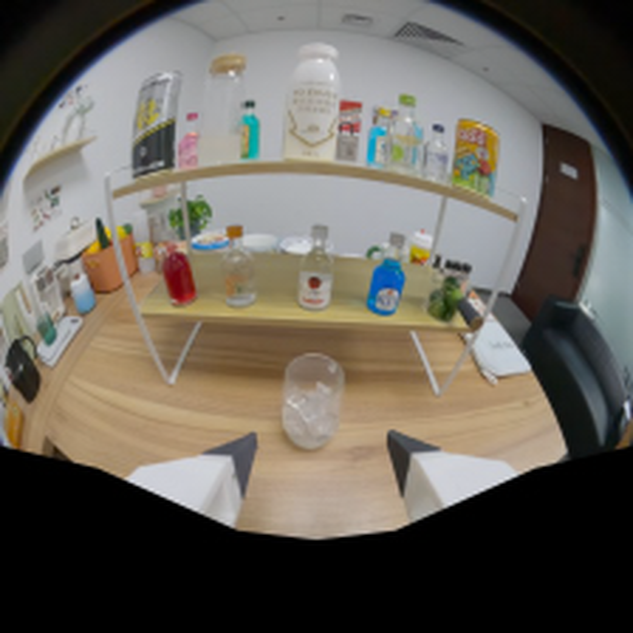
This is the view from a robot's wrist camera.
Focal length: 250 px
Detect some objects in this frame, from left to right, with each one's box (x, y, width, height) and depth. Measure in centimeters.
1. two-tier shelf rack: [105, 161, 421, 235]; 30.4 cm
2. red liquid bottle: [164, 243, 34, 62]; 26.3 cm
3. small pink bottle: [178, 113, 20, 57]; 25.2 cm
4. clear liquor bottle: [220, 226, 37, 82]; 26.0 cm
5. small teal bottle: [240, 99, 20, 59]; 25.5 cm
6. clear glass with ice: [283, 353, 62, 96]; 23.3 cm
7. clear liquor bottle: [297, 226, 36, 85]; 26.3 cm
8. small teal bottle: [367, 232, 40, 84]; 27.2 cm
9. small teal bottle: [367, 107, 23, 63]; 25.7 cm
10. clear liquor bottle: [387, 93, 37, 82]; 18.3 cm
11. clear liquor bottle: [421, 254, 23, 57]; 29.2 cm
12. clear liquor bottle: [424, 124, 25, 60]; 26.2 cm
13. yellow snack canister: [452, 119, 48, 79]; 16.5 cm

